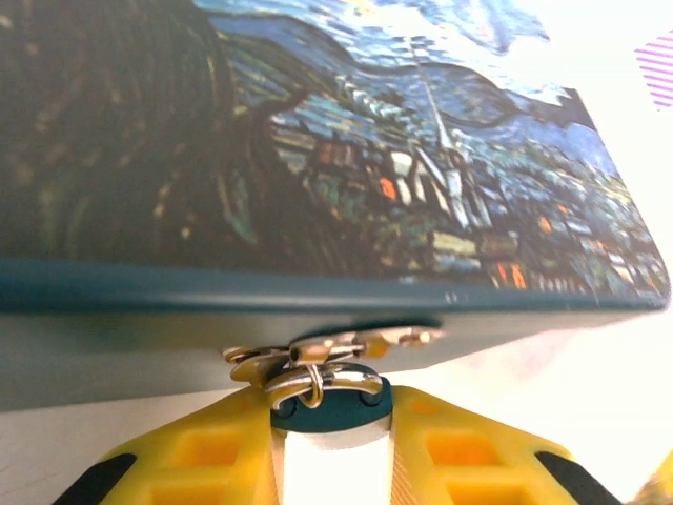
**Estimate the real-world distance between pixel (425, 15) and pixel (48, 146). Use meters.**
0.081 meters

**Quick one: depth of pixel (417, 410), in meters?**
0.078 meters

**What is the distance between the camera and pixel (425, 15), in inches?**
3.6 inches

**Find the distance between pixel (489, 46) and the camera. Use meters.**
0.099 meters

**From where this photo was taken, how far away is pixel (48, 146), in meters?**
0.042 meters

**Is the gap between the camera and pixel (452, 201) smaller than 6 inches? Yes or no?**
Yes

